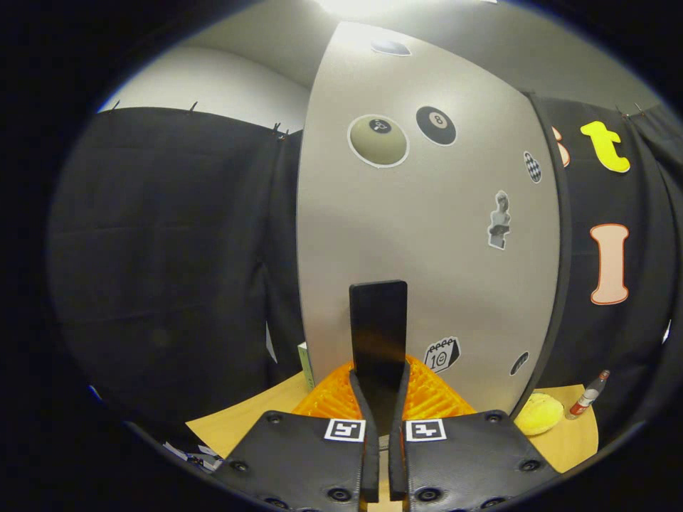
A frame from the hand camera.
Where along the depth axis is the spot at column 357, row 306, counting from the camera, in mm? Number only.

117

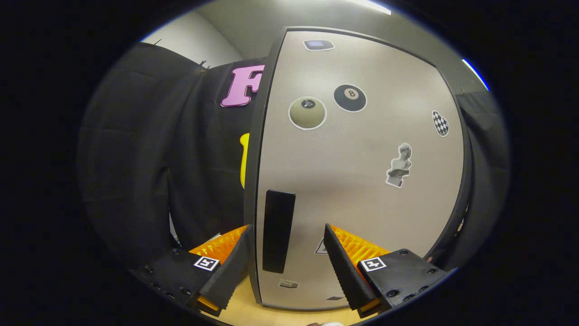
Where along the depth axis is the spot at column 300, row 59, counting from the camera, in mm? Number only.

176

